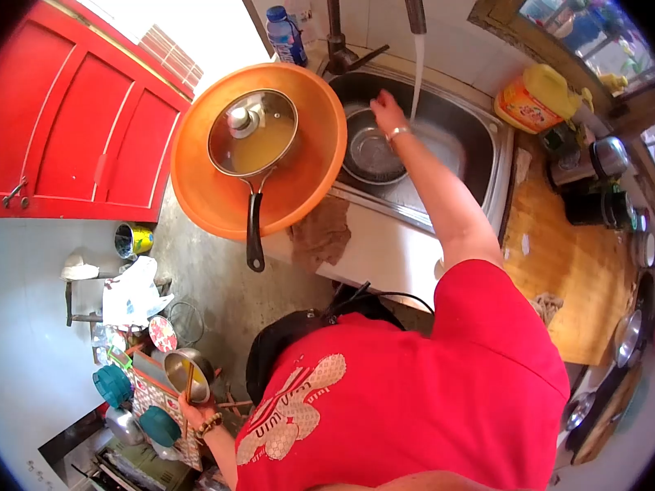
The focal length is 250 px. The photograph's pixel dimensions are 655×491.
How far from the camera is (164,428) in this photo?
807 millimetres

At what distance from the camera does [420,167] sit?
1.237 ft

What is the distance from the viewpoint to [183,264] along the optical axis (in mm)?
1332

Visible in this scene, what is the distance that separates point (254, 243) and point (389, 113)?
0.344 m

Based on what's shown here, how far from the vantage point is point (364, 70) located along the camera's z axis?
535 millimetres

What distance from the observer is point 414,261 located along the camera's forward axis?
515 millimetres

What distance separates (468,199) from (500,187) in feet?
0.910

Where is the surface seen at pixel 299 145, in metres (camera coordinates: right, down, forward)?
(-0.059, -0.213, 0.503)

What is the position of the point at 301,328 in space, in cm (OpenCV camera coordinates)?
(-4.5, 14.2, 41.1)

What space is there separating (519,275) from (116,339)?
6.364 feet

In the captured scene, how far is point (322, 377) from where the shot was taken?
9.36 inches

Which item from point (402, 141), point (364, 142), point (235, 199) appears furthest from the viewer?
point (364, 142)

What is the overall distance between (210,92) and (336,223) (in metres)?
0.410

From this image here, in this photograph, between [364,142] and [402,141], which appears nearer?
[402,141]

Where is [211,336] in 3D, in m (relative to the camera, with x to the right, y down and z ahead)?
(-0.706, 0.548, 1.339)

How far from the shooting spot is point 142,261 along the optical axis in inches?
43.06

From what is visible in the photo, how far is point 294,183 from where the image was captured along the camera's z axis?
1.717ft

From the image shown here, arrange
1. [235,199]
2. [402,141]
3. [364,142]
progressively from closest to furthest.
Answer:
1. [402,141]
2. [235,199]
3. [364,142]

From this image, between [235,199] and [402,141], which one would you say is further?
[235,199]

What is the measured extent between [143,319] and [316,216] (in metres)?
1.246

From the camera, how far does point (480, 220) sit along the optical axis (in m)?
0.312

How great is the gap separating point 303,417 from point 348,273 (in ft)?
1.156
